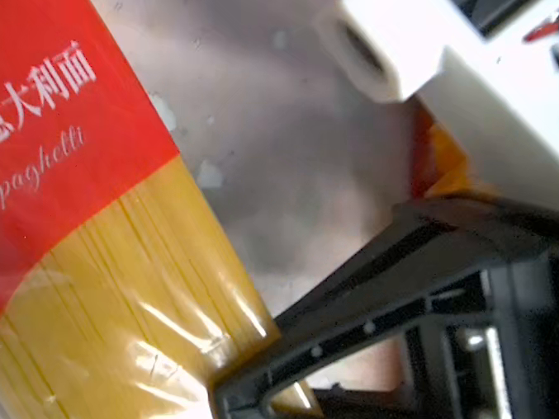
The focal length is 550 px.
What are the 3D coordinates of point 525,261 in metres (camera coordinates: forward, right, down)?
(0.148, 0.054, 0.011)

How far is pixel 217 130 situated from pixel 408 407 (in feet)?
0.442

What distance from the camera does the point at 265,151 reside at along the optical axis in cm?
27.7

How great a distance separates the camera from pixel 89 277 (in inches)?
5.63

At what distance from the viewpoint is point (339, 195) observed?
315 mm

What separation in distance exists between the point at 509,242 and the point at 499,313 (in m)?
0.017

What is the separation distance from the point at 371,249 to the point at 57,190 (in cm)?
9.0

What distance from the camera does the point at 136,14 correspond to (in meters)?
0.232

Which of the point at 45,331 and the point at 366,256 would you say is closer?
the point at 45,331

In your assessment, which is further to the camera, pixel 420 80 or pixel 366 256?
pixel 366 256

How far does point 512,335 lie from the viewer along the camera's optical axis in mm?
147

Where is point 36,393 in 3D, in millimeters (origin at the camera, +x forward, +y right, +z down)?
(141, -66, 46)

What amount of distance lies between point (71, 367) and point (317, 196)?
0.179 metres

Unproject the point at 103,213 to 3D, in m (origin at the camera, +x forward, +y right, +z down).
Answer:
(0.145, -0.049, 0.001)

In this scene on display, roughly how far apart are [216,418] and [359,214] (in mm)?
186

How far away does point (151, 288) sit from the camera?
0.488 feet

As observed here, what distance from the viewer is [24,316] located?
0.138 meters

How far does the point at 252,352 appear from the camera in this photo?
0.522 feet

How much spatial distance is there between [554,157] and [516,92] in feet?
0.058

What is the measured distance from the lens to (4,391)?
141mm
